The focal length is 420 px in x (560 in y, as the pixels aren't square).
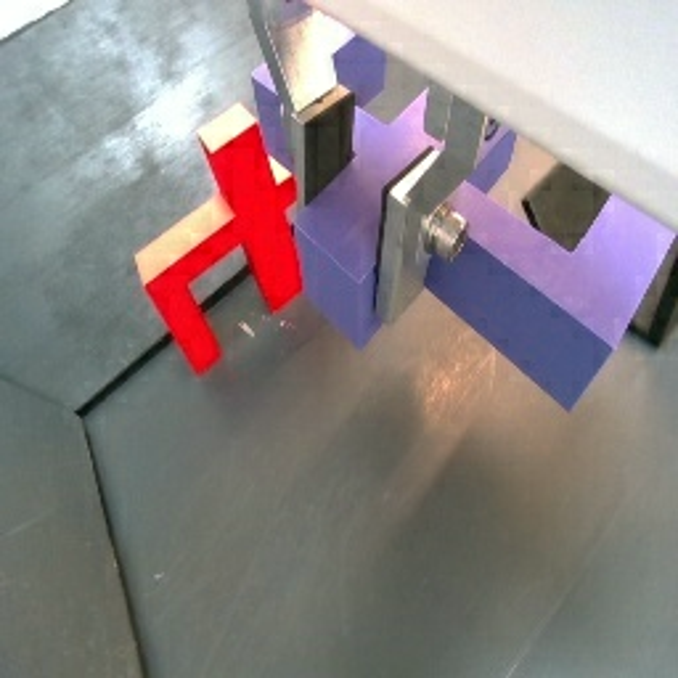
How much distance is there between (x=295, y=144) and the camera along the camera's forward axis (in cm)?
14.2

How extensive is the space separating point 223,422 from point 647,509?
223mm

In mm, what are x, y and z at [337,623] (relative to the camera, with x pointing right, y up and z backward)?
(3, -96, -188)

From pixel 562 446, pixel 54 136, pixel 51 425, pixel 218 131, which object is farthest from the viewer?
pixel 54 136

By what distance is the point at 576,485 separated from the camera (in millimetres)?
192

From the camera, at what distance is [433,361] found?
24.7 cm

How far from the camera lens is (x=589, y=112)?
6.0 centimetres

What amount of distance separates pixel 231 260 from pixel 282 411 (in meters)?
0.116

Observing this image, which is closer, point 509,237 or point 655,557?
point 509,237

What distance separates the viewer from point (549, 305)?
13.1 cm

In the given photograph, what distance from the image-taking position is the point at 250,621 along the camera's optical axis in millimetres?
198

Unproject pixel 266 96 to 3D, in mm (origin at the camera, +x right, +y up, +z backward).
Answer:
(-30, 85, -191)

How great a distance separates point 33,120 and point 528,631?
38.4cm

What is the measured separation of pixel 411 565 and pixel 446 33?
0.170 metres

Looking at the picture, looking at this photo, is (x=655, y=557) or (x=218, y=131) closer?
(x=655, y=557)

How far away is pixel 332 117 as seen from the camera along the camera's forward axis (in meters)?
0.142

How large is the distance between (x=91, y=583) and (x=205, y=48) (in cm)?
29.5

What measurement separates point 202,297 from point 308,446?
0.137 meters

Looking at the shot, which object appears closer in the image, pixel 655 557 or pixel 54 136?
pixel 655 557

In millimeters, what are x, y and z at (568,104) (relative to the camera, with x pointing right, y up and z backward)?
(36, 27, -62)

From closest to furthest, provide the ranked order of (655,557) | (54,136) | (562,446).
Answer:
(655,557) → (562,446) → (54,136)

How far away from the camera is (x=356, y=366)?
25.9 centimetres

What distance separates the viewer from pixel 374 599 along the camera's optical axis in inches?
7.43
